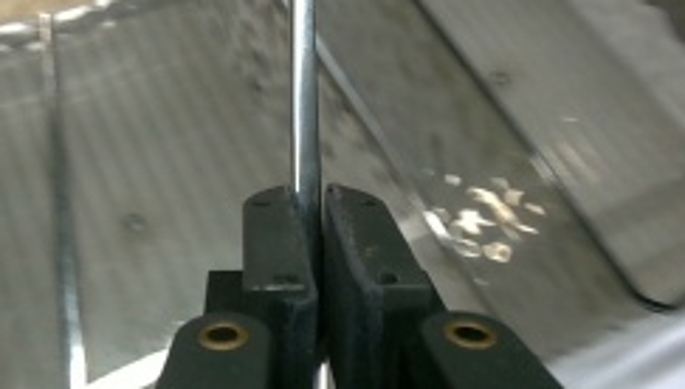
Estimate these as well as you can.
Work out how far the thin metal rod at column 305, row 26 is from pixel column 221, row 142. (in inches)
7.1 inches
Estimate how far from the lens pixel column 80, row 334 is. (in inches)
8.7 inches
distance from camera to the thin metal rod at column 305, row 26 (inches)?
3.9 inches
